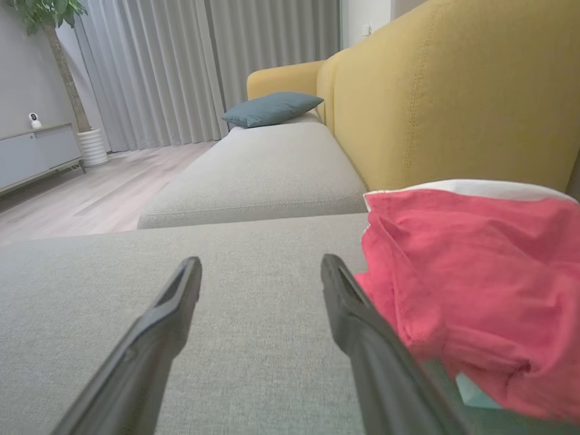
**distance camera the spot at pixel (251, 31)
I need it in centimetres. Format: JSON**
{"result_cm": 340}

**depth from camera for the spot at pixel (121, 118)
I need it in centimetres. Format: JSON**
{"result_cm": 376}

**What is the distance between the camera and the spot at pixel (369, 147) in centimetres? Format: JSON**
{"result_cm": 75}

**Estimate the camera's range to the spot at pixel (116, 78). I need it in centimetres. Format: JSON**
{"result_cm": 358}

